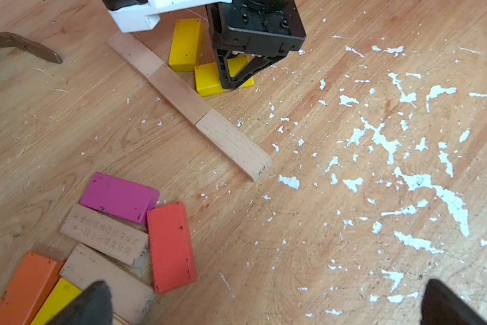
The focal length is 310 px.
If someone at the camera is told to take the rightmost of the two, which do they pick, the orange block at (20, 301) or the red block at (171, 245)?
Answer: The red block
If a robot misplaced the magenta block at (119, 196) onto the orange block at (20, 301)'s location, which direction in the image fixes it, left or right?
Answer: Right
